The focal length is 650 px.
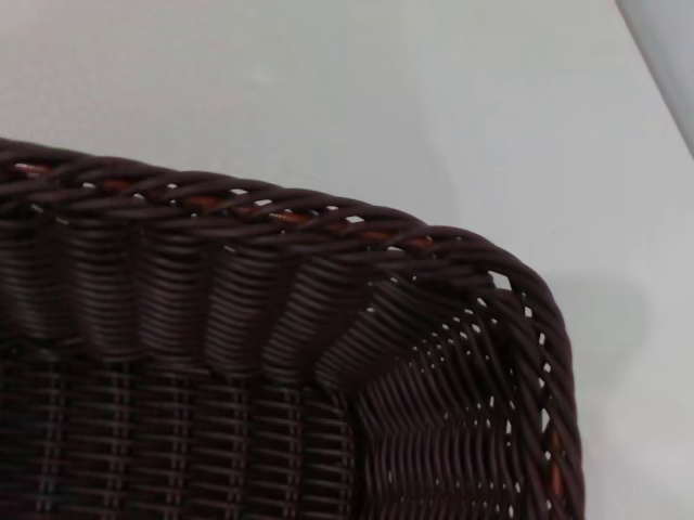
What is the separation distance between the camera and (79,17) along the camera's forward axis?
32.1cm

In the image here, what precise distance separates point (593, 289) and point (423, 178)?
0.10 meters

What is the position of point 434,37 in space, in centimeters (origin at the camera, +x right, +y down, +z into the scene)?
(4.3, -12.0, 35.2)

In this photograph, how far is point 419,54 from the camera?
347 millimetres

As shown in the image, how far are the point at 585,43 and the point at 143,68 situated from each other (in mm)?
238

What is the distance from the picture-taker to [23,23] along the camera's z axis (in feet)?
1.04

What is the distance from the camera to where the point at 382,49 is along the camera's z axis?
1.131 ft

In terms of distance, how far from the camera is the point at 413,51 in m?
0.35

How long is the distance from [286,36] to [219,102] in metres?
0.05

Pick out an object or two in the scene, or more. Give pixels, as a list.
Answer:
- basket [271,211]

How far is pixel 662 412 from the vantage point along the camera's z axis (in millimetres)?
329

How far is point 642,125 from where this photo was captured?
1.207 ft

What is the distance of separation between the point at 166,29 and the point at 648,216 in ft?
0.87

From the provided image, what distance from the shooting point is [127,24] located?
32.3 cm

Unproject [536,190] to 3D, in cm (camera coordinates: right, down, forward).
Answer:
(9.5, -3.7, 34.3)
